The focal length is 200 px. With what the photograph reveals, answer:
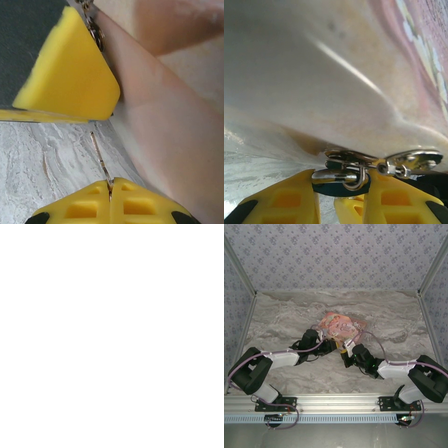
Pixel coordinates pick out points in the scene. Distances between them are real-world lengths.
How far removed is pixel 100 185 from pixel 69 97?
0.04 m

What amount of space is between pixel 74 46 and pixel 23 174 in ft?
0.48

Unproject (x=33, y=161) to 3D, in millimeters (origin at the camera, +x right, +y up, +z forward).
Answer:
(-70, -44, 173)

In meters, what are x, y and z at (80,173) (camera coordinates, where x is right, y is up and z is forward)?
(-0.026, -0.051, 0.162)

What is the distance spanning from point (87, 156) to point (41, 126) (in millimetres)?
57

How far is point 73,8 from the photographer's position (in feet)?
0.20

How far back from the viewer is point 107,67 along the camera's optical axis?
0.249ft

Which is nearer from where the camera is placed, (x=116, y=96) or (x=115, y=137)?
(x=116, y=96)

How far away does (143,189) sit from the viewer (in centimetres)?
7.8

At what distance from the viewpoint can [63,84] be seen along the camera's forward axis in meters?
0.06

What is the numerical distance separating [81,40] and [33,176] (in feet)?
0.46

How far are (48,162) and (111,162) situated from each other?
0.182 ft

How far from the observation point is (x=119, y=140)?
0.17 meters

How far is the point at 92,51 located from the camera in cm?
6.7

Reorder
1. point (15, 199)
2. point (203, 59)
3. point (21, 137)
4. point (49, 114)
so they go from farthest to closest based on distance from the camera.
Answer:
point (21, 137) > point (15, 199) > point (49, 114) > point (203, 59)

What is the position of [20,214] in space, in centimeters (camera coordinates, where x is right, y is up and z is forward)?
(-7.2, -8.1, 15.1)

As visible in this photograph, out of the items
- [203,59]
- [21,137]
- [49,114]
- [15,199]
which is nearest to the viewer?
[203,59]

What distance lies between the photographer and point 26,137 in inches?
7.35

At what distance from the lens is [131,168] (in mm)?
160

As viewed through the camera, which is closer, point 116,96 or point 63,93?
point 63,93

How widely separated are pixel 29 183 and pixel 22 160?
0.02 m

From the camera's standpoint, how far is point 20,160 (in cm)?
17.5

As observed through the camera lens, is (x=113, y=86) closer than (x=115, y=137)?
Yes
